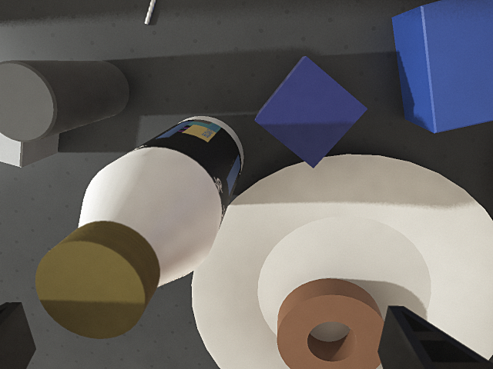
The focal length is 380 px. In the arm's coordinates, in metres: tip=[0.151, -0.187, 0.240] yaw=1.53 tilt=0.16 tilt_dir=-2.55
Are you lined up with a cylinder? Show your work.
Cylinder: at (58, 96)
Going straight down, the gripper lands at: (250, 177)
Gap right in the picture: about -0.075 m
Gap up in the picture: about 0.056 m
Picture right, in the arm's axes = (cos(yaw), sin(yaw)) = (cos(1.53), sin(1.53)) = (0.041, 0.999)
Picture up, in the arm's axes = (-sin(yaw), cos(yaw)) = (-0.999, 0.041)
Move = gap right * picture right + gap up * picture up = -0.075 * (0.041, 0.999) + 0.056 * (-0.999, 0.041) = (-0.059, -0.073) m
Goal = tip + move = (0.151, -0.187) + (-0.059, -0.073) = (0.092, -0.260) m
Length of the move = sqrt((-0.059)^2 + (-0.073)^2) = 0.094 m
Lined up (within 0.02 m)? 0.094 >= 0.02, so no
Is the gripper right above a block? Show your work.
Block: at (310, 112)
Going straight down, the gripper lands at: (250, 177)
Gap right in the picture: about 0.033 m
Gap up in the picture: about 0.047 m
Picture right, in the arm's axes = (cos(yaw), sin(yaw)) = (cos(1.53), sin(1.53)) = (0.041, 0.999)
Picture up, in the arm's axes = (-sin(yaw), cos(yaw)) = (-0.999, 0.041)
Move = gap right * picture right + gap up * picture up = 0.033 * (0.041, 0.999) + 0.047 * (-0.999, 0.041) = (-0.046, 0.035) m
Goal = tip + move = (0.151, -0.187) + (-0.046, 0.035) = (0.105, -0.152) m
Length of the move = sqrt((-0.046)^2 + 0.035^2) = 0.058 m
Lined up (within 0.02 m)? 0.058 >= 0.02, so no
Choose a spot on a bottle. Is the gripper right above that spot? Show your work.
Bottle: at (142, 227)
Going straight down, the gripper lands at: (250, 177)
Gap right in the picture: about -0.021 m
Gap up in the picture: about 0.023 m (measured in the arm's xy plane; from this camera angle, the point appears below the landing spot)
Picture right, in the arm's axes = (cos(yaw), sin(yaw)) = (cos(1.53), sin(1.53)) = (0.041, 0.999)
Picture up, in the arm's axes = (-sin(yaw), cos(yaw)) = (-0.999, 0.041)
Move = gap right * picture right + gap up * picture up = -0.021 * (0.041, 0.999) + 0.023 * (-0.999, 0.041) = (-0.024, -0.020) m
Goal = tip + move = (0.151, -0.187) + (-0.024, -0.020) = (0.127, -0.207) m
Length of the move = sqrt((-0.024)^2 + (-0.020)^2) = 0.031 m
Lined up (within 0.02 m)? 0.031 >= 0.02, so no
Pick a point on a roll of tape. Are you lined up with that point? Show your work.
Roll of tape: at (326, 307)
Going straight down, the gripper lands at: (250, 177)
Gap right in the picture: about 0.052 m
Gap up in the picture: about -0.077 m
Picture right, in the arm's axes = (cos(yaw), sin(yaw)) = (cos(1.53), sin(1.53)) = (0.041, 0.999)
Picture up, in the arm's axes = (-sin(yaw), cos(yaw)) = (-0.999, 0.041)
Move = gap right * picture right + gap up * picture up = 0.052 * (0.041, 0.999) + (-0.077) * (-0.999, 0.041) = (0.079, 0.049) m
Goal = tip + move = (0.151, -0.187) + (0.079, 0.049) = (0.230, -0.138) m
Length of the move = sqrt(0.079^2 + 0.049^2) = 0.093 m
Lined up (within 0.02 m)? 0.093 >= 0.02, so no
